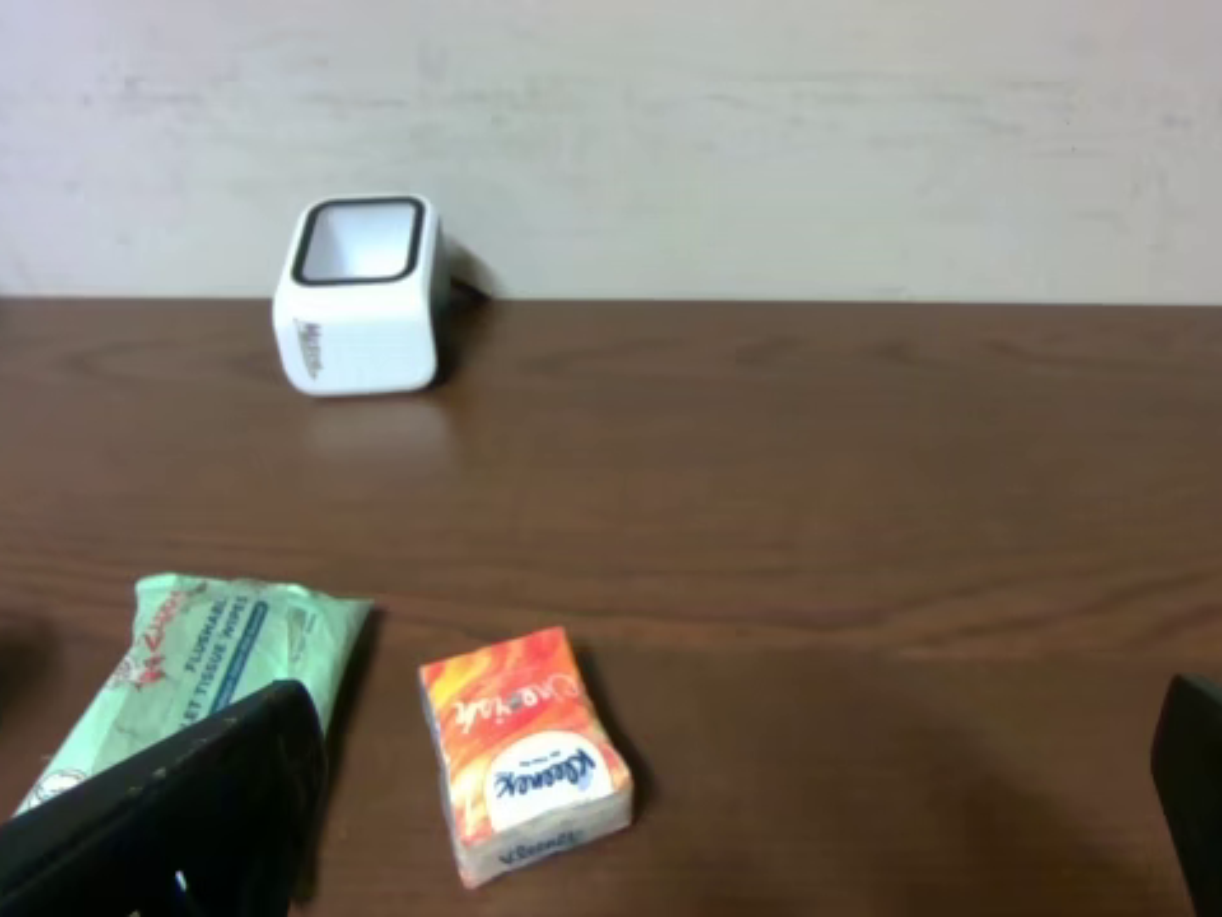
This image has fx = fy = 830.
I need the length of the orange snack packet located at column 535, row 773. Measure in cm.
I'd guess 6.9 centimeters.
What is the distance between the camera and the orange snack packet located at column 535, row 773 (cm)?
Estimated at 24.2 centimeters.
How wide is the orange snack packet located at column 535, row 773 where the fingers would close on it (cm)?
4.7 centimeters wide.
